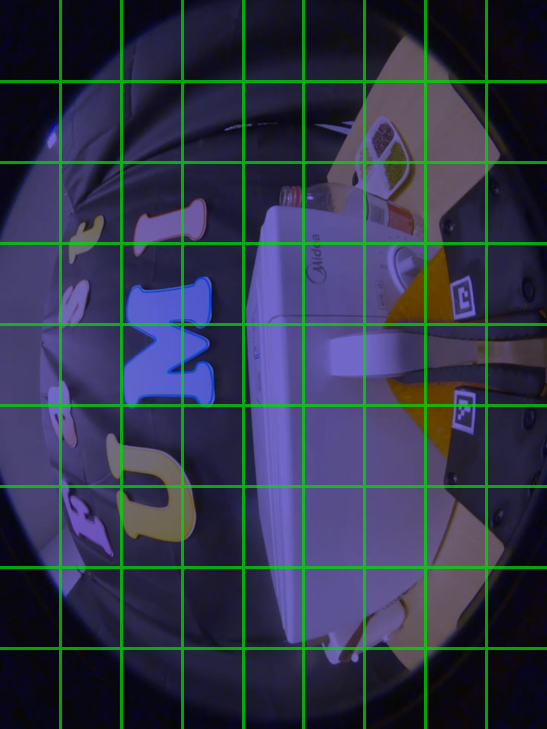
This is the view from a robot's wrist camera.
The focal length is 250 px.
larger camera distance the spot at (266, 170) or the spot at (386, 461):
the spot at (266, 170)
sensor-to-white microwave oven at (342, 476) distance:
150 millimetres
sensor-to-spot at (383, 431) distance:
155 millimetres
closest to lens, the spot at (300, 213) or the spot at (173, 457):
the spot at (300, 213)
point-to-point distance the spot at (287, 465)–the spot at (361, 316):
112 millimetres
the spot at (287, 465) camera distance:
147 millimetres
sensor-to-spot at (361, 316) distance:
148 millimetres
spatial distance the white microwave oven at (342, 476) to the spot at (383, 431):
47 millimetres
